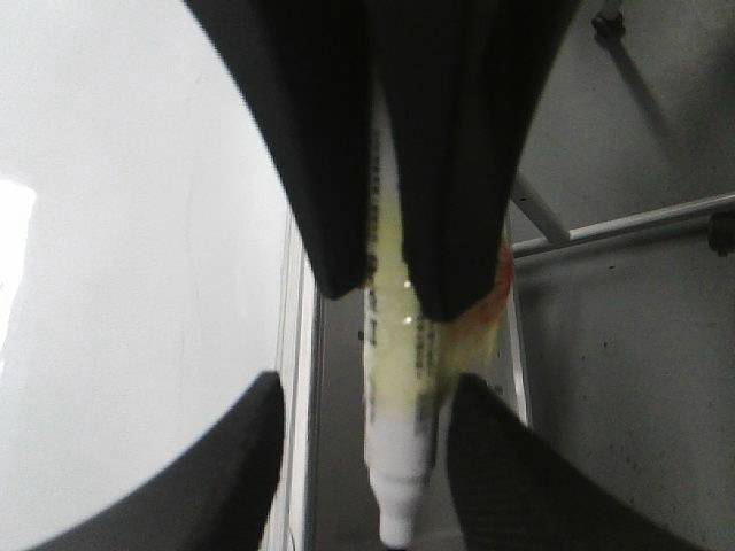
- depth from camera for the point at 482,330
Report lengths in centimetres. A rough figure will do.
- ~13 cm
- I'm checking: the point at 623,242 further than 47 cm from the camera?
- Yes
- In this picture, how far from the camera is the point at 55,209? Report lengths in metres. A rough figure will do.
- ~0.29 m
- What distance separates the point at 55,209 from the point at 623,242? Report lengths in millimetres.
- ~1003 mm
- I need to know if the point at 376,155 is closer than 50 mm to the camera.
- No
